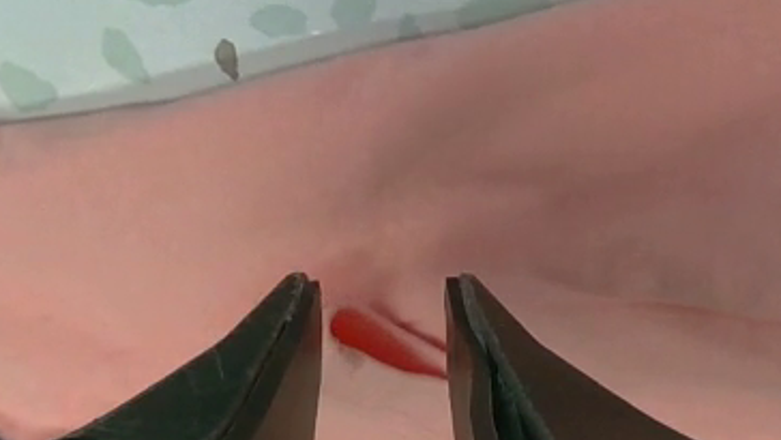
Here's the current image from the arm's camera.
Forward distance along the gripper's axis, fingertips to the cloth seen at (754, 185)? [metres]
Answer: Estimated 0.023 metres.
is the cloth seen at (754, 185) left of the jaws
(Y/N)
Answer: N.
